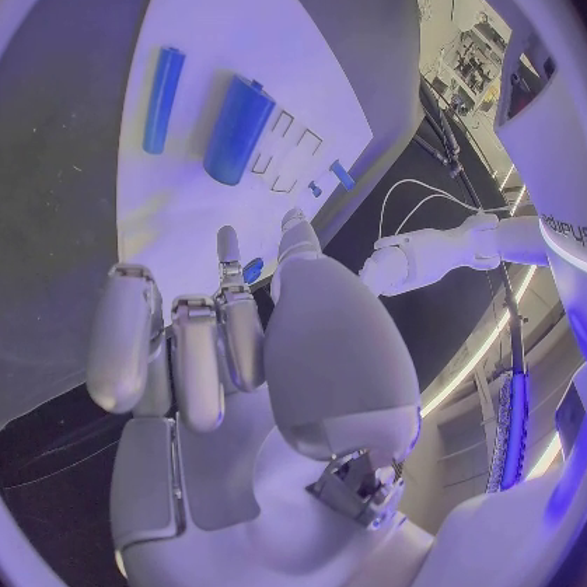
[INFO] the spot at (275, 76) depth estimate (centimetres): 10.7
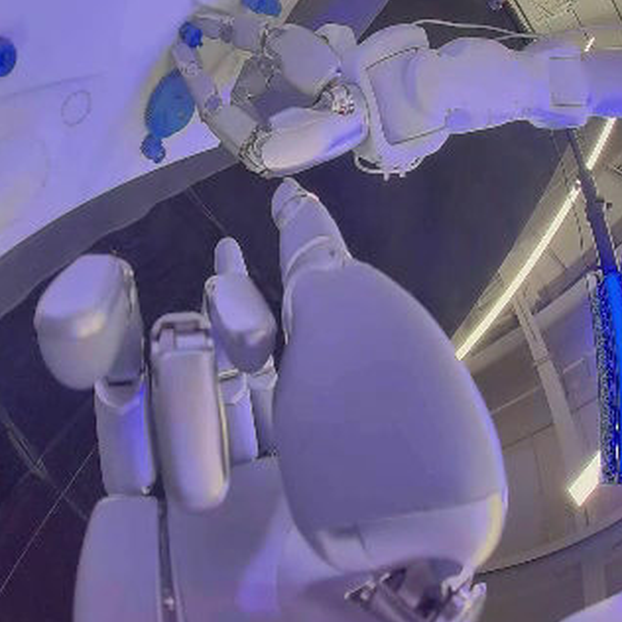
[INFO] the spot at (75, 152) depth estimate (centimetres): 14.5
